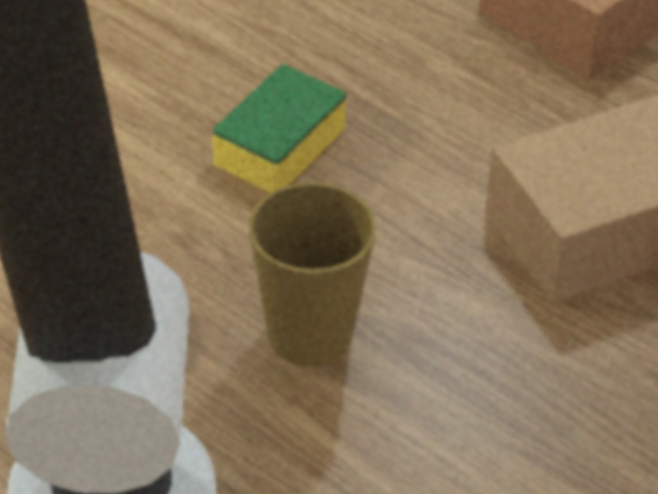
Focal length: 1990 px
the surface at (50, 281)-the sponge located at (279, 127) closer to camera: The surface at (50, 281).
the surface at (578, 239)-the surface at (81, 320) closer to camera: The surface at (81, 320).
the surface at (532, 21)-the surface at (295, 412) closer to camera: The surface at (295, 412).
